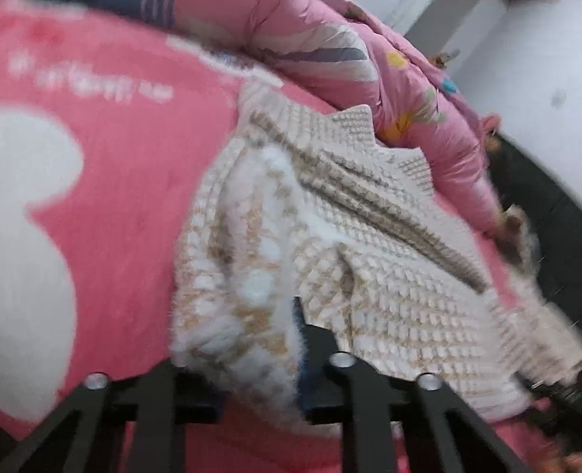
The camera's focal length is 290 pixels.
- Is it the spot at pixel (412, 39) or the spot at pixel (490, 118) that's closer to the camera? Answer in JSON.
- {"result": "spot at pixel (490, 118)"}
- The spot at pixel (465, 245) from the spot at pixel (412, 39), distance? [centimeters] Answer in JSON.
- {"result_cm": 274.6}
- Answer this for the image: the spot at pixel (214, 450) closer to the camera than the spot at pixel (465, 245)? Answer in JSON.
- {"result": true}
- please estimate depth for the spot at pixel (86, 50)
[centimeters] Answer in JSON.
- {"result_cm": 21.9}
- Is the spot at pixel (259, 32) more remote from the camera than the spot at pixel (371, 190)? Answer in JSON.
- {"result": true}
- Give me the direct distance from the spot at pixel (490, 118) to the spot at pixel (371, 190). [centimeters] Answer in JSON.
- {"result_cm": 172.2}
